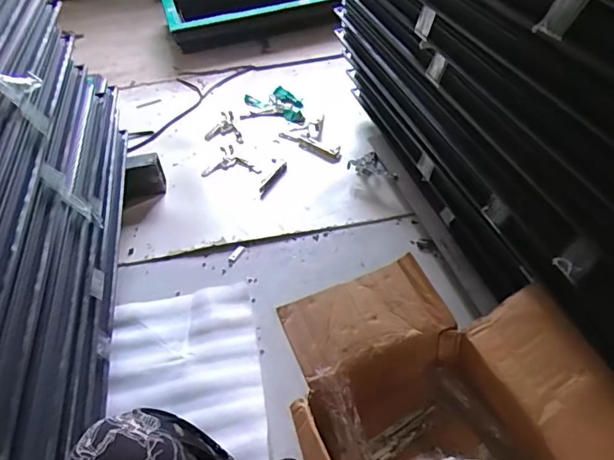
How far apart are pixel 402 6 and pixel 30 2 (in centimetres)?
69.9

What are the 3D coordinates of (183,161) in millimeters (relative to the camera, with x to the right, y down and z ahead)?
(-368, -206, 1467)

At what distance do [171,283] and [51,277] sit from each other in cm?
41.7

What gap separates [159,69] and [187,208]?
1035 mm

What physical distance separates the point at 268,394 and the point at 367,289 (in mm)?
263

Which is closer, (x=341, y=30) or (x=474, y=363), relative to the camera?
(x=474, y=363)

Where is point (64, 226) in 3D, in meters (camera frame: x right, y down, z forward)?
(-0.384, -0.005, 0.781)

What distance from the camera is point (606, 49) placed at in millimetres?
539

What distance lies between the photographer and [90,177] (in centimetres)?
93.2

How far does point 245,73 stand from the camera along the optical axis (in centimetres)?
180.8

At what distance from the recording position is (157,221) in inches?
49.47

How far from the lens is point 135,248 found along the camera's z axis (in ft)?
4.013

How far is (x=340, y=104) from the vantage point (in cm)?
160.4

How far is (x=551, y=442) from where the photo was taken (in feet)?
2.204

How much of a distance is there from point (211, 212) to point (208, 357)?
1.382ft

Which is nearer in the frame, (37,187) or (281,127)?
(37,187)

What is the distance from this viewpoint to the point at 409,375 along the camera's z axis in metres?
0.833

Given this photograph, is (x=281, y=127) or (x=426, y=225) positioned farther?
(x=281, y=127)

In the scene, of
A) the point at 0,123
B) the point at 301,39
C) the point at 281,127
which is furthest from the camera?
the point at 301,39

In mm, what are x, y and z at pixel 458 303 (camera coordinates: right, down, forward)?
(320, 156, 1041)

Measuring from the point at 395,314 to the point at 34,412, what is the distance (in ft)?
1.755

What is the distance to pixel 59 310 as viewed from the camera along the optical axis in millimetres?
687

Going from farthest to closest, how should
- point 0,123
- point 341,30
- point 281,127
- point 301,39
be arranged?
point 301,39 → point 281,127 → point 341,30 → point 0,123
